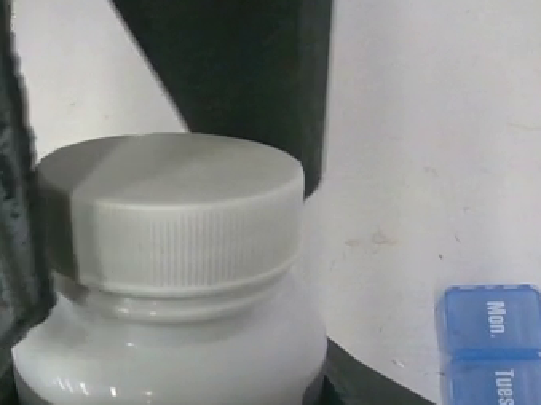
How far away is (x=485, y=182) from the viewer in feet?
1.018

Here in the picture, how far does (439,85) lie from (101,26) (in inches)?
7.25

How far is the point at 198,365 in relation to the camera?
87mm

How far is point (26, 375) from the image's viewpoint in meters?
0.093

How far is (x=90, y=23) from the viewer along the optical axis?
0.349 metres

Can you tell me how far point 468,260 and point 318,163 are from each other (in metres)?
0.206

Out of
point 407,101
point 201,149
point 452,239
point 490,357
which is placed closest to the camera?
point 201,149

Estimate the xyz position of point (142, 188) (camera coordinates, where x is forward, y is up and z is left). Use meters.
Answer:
(0.084, 0.002, 0.017)

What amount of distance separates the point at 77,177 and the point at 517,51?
0.296 meters

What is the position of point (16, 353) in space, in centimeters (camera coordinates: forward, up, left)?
(9.6, -2.5, 4.2)

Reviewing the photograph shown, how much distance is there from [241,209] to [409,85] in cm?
26.4

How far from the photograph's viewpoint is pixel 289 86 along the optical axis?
0.103 m

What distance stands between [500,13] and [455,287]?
0.152 m

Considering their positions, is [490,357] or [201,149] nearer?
[201,149]

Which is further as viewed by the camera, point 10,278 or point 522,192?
point 522,192

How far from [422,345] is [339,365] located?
0.613 feet

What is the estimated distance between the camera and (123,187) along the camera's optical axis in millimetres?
84

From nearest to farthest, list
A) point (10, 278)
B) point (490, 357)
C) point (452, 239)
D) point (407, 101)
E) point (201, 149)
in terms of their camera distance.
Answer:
point (10, 278) → point (201, 149) → point (490, 357) → point (452, 239) → point (407, 101)

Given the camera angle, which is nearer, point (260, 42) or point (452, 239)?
point (260, 42)

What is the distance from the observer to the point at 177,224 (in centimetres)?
8.0

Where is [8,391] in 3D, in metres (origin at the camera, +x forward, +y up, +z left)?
(0.096, -0.031, 0.043)

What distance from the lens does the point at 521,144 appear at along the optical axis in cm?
31.7

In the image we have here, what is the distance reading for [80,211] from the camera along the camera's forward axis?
0.081 m
